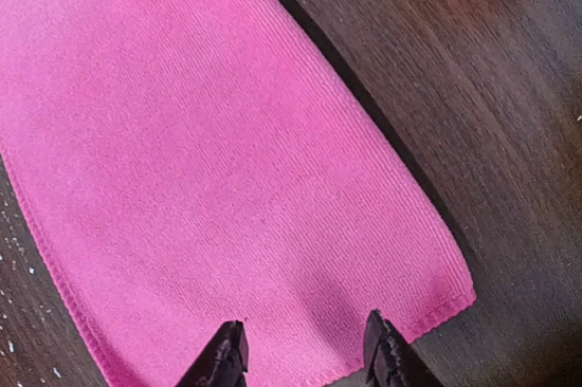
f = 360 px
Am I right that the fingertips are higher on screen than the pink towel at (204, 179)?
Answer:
No.
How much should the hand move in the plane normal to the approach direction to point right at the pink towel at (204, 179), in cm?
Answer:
Go 3.7 cm to the left and 2.4 cm up.
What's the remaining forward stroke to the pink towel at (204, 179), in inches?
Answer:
2.0 in or so.
